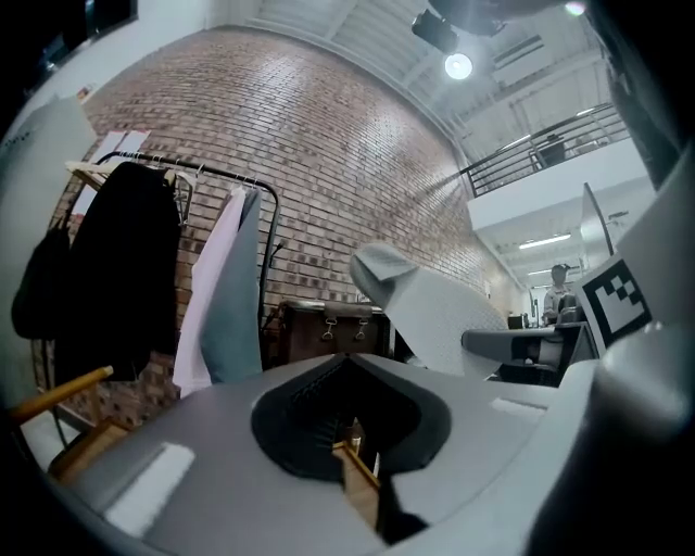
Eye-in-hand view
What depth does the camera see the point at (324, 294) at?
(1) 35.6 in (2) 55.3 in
(1)

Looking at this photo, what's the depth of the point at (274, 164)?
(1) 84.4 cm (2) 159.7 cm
(1)

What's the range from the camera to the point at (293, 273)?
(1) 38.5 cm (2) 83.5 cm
(2)

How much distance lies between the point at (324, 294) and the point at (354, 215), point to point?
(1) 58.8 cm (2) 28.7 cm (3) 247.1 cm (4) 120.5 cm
(1)

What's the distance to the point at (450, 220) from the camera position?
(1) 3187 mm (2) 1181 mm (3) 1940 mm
(3)

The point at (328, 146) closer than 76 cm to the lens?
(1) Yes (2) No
(2)

